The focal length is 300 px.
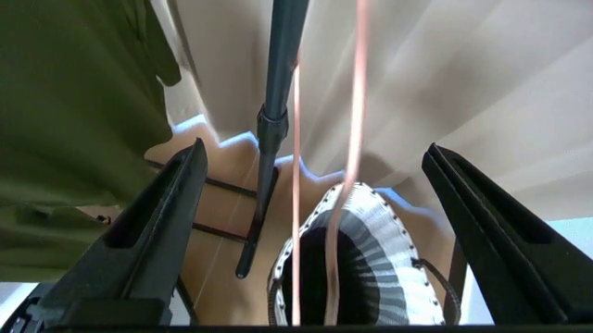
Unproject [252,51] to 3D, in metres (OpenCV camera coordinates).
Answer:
(-0.082, -0.227, 0.590)

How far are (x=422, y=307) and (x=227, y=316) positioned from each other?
0.566 meters

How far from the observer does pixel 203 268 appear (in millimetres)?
944

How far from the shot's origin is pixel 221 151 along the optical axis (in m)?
1.030

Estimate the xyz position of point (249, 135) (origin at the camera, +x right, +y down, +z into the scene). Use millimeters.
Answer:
(-155, -109, 1051)

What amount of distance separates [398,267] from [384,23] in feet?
1.798

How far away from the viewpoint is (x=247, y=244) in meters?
0.960

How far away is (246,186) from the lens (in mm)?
1016

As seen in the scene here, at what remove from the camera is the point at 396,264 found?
73.0cm

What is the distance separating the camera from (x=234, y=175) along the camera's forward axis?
3.353ft

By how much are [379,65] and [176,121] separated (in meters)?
0.750

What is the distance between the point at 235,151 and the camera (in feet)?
3.398

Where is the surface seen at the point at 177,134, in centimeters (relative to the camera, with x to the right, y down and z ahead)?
(-40.1, -11.1, 103.3)

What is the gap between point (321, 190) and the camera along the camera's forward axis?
3.666 feet

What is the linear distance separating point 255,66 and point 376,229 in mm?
486

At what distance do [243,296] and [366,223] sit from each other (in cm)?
45.7

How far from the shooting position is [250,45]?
57.2 cm
